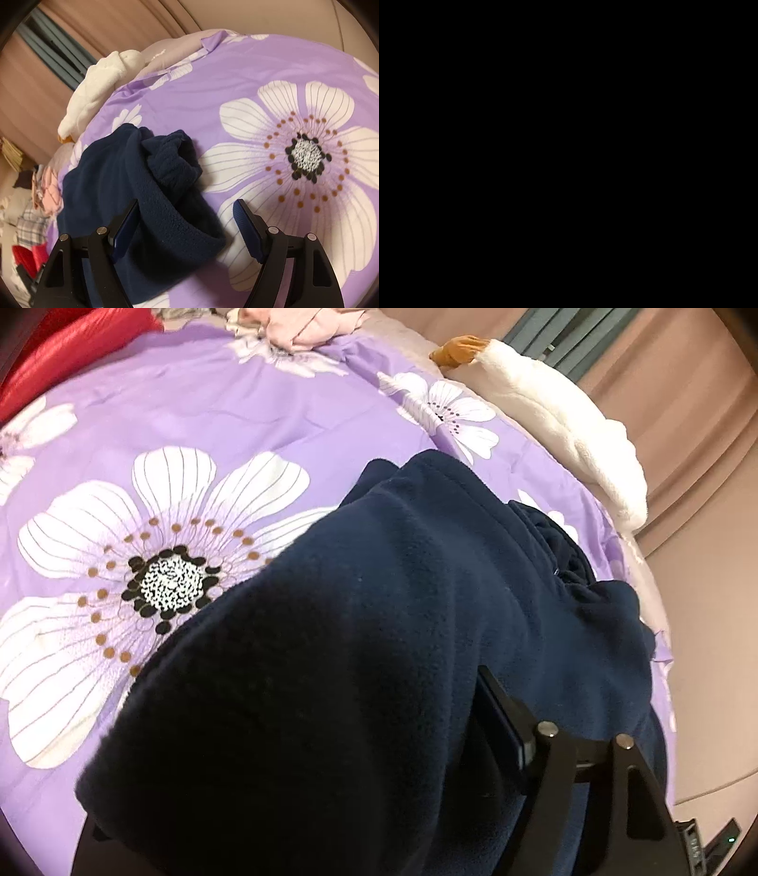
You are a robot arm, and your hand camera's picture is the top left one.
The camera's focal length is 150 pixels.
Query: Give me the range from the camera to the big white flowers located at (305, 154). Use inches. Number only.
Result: 3.9
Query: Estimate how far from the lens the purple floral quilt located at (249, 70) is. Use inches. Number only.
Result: 8.0
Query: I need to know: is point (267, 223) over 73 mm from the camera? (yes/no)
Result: Yes
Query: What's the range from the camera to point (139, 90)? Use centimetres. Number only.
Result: 43.2
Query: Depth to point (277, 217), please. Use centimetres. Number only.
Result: 9.1
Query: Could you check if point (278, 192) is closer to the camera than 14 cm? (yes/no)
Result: Yes
